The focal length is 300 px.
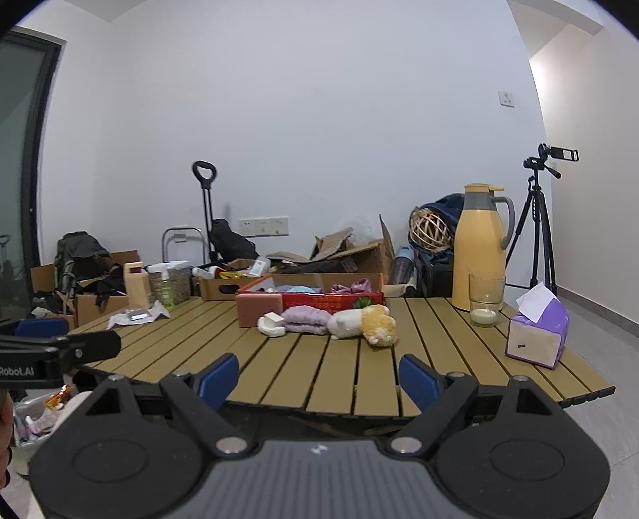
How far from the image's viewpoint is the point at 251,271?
846 millimetres

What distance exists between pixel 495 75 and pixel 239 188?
4.850ft

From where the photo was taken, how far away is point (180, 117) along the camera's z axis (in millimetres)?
1328

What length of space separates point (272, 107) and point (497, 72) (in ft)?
3.950

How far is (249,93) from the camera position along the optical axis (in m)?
1.255

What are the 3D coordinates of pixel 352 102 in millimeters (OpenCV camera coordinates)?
(148, -880, 1204)

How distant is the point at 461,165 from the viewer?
1191mm

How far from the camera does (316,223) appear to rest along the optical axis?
1.365 metres

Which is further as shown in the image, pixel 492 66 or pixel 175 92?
pixel 175 92

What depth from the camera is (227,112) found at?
4.247ft

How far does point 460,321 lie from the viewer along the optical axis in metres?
0.596

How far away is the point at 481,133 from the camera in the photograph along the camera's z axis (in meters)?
1.134

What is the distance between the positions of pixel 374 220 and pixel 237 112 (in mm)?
893

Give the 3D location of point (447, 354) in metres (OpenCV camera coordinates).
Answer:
(0.211, 0.108, 0.456)

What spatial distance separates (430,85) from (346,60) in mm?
430

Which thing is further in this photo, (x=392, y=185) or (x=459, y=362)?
(x=392, y=185)

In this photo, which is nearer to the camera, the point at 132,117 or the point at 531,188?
the point at 531,188
